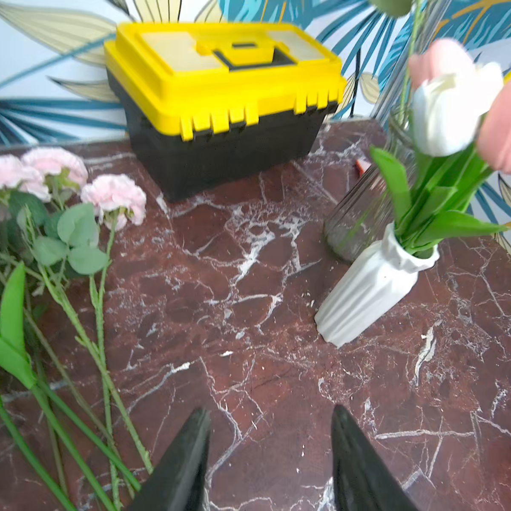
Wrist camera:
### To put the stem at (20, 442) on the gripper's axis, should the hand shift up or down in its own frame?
down

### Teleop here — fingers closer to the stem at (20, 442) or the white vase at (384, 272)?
the white vase

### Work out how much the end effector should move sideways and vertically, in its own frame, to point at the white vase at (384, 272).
113 millimetres right; 52 millimetres down

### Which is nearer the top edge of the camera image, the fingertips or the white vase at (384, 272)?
the white vase at (384, 272)

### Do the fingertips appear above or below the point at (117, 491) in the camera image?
above

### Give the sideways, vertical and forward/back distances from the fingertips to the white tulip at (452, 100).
97 millimetres right; 88 millimetres up; 107 millimetres forward

